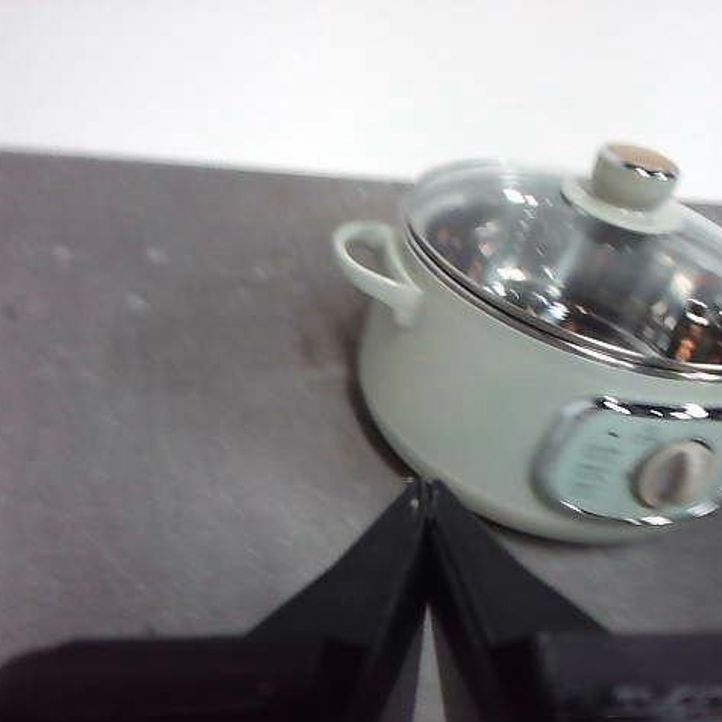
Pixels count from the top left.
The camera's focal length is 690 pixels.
Prompt: What lateral offset separates the pot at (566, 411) from the gripper's fingertips? Spell it out.
Response: seven centimetres to the right

Prompt: Along the approach direction, how far must the gripper still advance to reach the pot? Spell it out.
Response: eighteen centimetres

